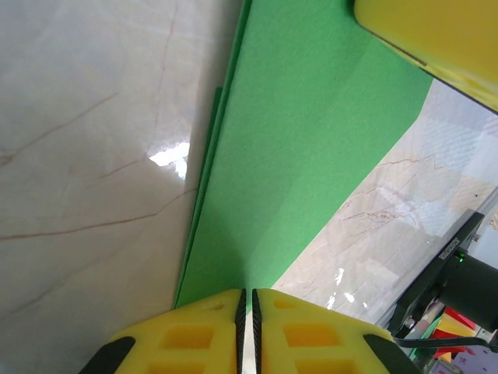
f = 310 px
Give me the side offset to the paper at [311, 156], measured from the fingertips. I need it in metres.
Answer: right by 0.018
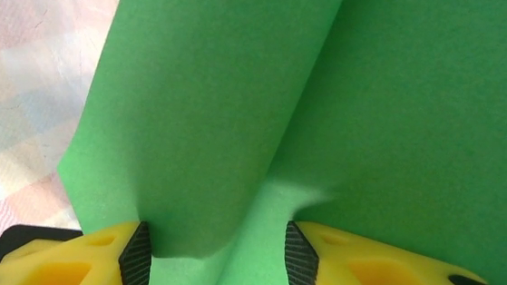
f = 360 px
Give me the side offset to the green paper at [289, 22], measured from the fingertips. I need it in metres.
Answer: right by 0.012
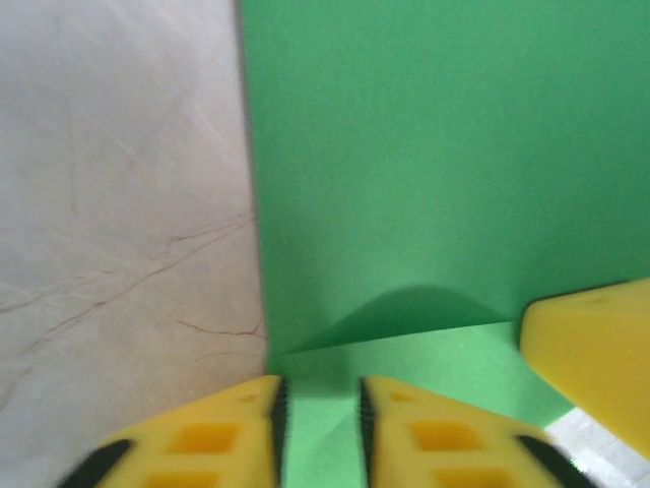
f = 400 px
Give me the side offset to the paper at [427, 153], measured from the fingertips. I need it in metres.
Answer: right by 0.023
